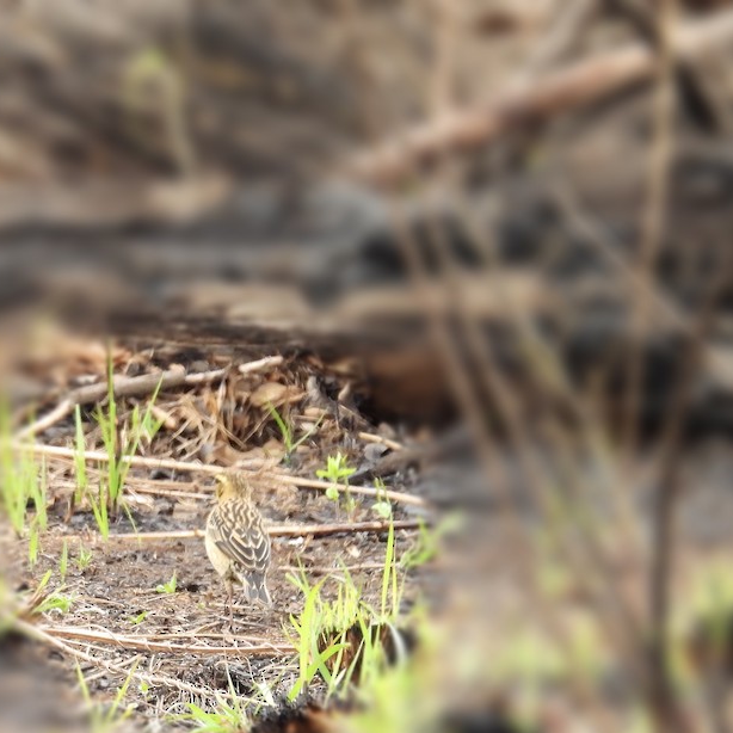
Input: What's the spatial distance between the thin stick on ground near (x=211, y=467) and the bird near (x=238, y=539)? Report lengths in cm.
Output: 13.1 centimetres
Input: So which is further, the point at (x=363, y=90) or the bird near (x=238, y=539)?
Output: the bird near (x=238, y=539)
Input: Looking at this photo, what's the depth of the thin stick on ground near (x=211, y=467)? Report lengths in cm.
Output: 243.8 centimetres
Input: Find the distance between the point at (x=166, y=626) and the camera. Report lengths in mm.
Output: 2635 millimetres
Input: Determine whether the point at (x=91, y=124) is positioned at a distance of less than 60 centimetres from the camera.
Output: no
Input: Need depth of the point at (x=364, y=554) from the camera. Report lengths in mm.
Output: 2495 millimetres
